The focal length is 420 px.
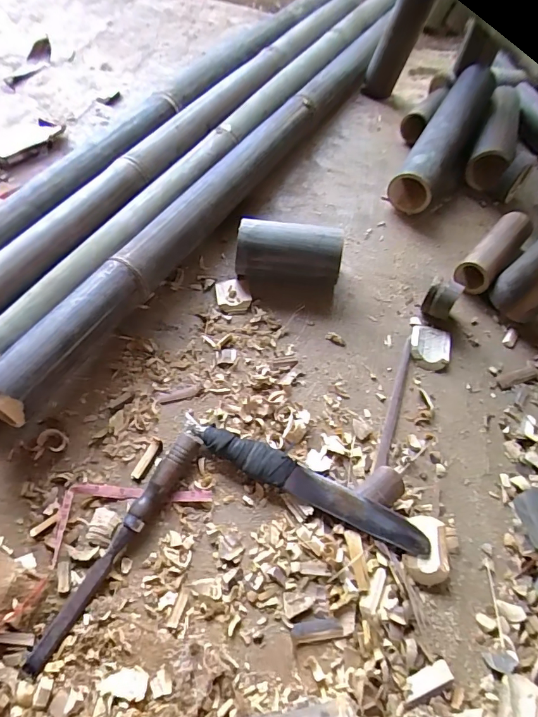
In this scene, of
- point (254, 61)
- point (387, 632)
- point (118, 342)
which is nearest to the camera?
point (387, 632)

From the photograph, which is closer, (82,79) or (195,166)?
(195,166)

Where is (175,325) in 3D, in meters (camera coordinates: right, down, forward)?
(-0.124, -0.043, 0.554)

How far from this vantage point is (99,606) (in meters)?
0.379

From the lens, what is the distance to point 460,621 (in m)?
0.404

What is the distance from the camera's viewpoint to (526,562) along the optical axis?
1.400 ft

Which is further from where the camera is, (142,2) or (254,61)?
(142,2)

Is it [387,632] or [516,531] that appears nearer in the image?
[387,632]

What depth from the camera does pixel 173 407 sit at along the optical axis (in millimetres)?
498

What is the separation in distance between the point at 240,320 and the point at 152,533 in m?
0.280

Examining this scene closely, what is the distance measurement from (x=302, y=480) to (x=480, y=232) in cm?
50.5

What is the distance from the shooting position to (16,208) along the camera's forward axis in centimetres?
55.1

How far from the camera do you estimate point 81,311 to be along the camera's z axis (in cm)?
45.5

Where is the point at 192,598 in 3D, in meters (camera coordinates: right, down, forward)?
(-0.073, 0.229, 0.400)

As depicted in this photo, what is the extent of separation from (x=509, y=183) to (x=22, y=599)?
2.798ft

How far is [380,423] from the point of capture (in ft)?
1.643

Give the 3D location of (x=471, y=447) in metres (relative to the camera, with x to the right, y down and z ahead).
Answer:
(0.239, 0.106, 0.494)

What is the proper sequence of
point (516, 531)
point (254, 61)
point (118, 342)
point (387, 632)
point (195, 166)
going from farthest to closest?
1. point (254, 61)
2. point (195, 166)
3. point (118, 342)
4. point (516, 531)
5. point (387, 632)

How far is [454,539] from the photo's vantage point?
0.437 meters

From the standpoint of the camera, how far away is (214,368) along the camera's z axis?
1.730ft

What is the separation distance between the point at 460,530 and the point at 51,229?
23.96 inches

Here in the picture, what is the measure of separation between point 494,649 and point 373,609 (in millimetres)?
118

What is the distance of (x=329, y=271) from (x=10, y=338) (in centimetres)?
39.0
